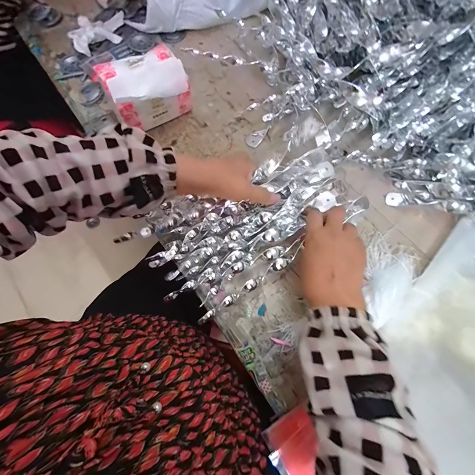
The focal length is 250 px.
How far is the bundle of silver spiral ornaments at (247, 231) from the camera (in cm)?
36.8
